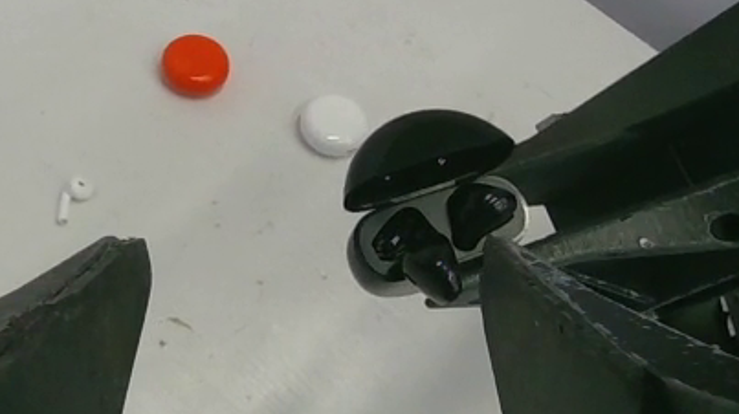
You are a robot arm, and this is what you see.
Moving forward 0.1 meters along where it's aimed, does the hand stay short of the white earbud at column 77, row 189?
Yep
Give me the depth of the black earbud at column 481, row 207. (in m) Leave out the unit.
0.182
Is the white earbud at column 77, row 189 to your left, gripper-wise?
Yep
